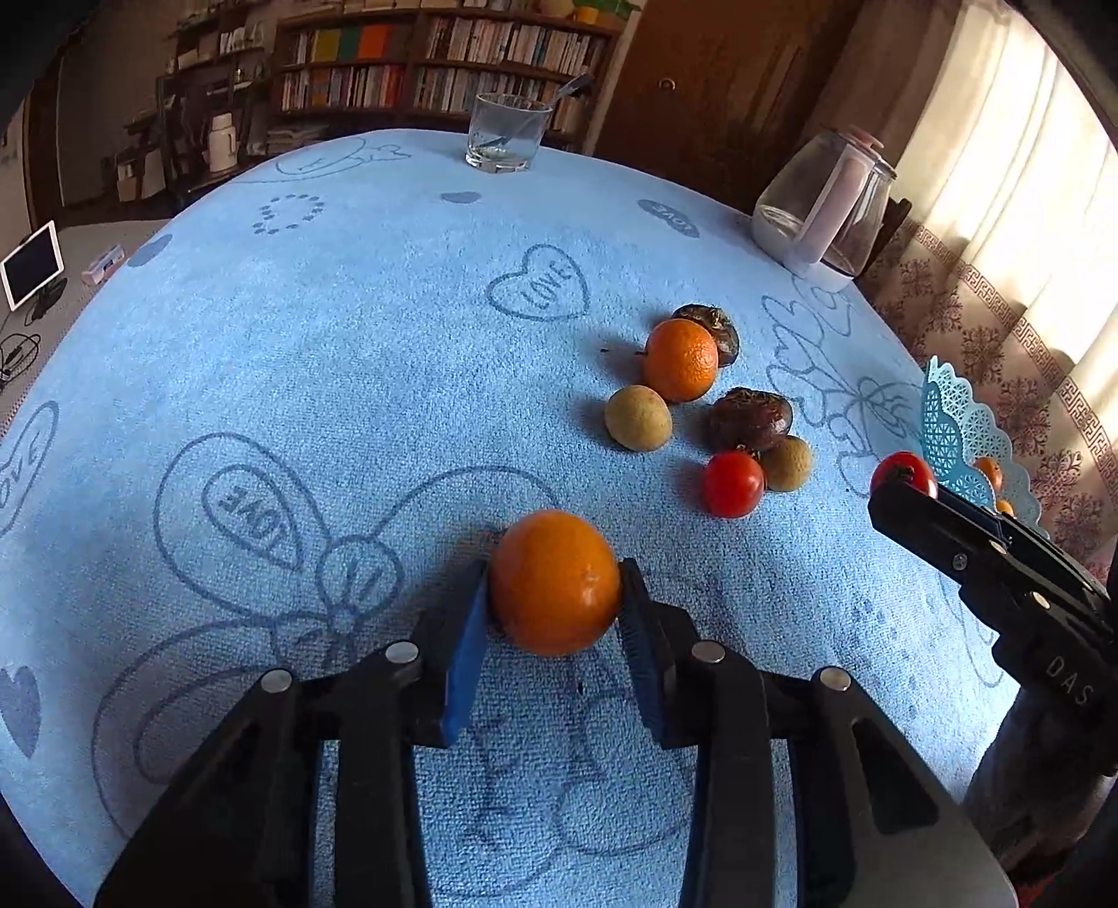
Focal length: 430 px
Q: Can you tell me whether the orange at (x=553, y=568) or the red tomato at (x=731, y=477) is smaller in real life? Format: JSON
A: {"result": "red tomato"}
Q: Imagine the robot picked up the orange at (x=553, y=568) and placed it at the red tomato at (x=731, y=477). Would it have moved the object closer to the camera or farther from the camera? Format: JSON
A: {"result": "farther"}
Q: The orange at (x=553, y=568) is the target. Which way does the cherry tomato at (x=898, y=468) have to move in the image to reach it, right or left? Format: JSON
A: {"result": "left"}
